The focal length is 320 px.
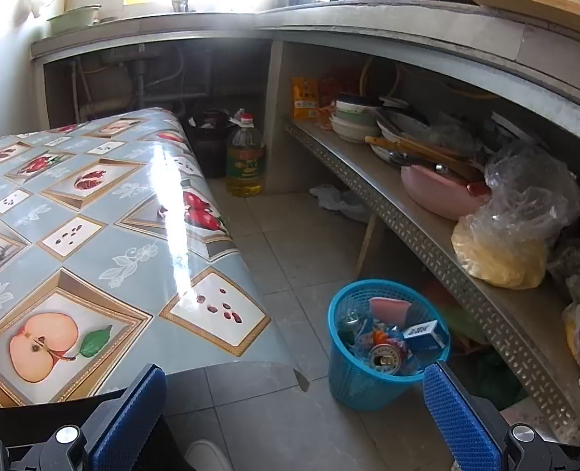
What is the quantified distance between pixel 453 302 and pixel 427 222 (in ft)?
0.83

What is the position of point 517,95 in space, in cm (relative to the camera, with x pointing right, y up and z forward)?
(27.4, 18.5, 29.3)

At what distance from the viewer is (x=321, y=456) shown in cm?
52.4

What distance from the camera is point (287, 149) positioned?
124.3 cm

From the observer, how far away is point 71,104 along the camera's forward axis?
4.130 ft

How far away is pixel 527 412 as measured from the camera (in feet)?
1.41

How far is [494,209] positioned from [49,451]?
54.7cm

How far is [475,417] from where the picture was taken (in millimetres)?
68

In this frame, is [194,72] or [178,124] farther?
[194,72]

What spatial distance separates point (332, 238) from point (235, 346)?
3.159 feet

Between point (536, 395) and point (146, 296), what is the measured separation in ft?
1.73

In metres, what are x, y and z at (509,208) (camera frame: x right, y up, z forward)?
(0.333, 0.052, 0.407)

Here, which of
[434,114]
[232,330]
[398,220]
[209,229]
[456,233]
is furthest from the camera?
[434,114]

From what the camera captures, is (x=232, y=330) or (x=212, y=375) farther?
(x=212, y=375)

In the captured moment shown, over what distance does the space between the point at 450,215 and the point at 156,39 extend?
1.19m

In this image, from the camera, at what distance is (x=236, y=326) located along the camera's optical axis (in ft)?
0.70

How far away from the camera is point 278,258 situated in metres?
1.03

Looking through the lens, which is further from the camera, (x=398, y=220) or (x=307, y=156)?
(x=307, y=156)

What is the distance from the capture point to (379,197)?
2.276 feet

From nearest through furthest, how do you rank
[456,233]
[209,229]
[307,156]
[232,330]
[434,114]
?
[232,330]
[209,229]
[456,233]
[434,114]
[307,156]

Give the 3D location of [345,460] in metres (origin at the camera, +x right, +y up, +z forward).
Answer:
(0.112, -0.449, 0.519)

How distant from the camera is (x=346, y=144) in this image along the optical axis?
915mm

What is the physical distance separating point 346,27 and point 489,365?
2.767 feet
